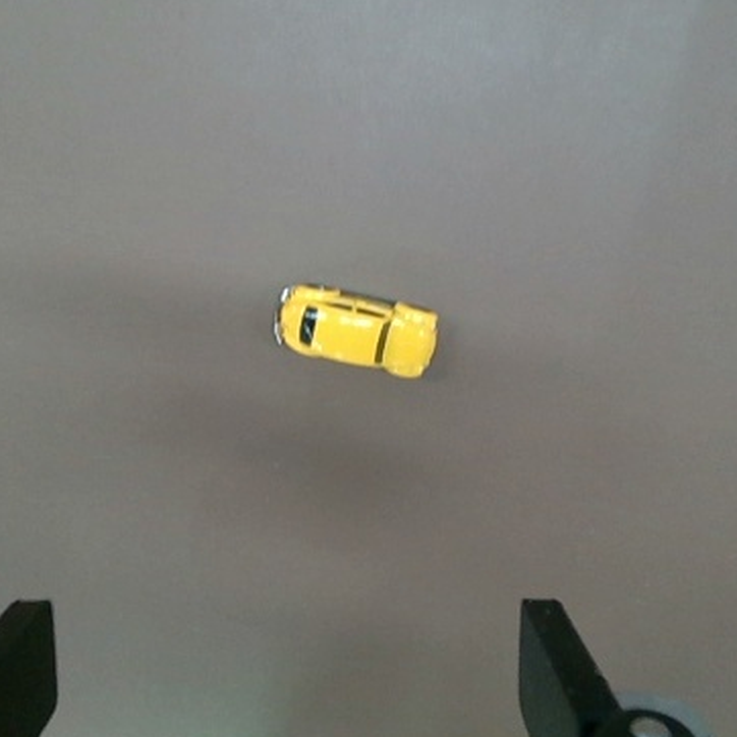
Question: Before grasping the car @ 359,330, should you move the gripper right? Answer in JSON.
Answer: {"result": true}

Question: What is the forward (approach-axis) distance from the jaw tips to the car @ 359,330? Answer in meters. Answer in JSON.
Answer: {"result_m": 0.352}

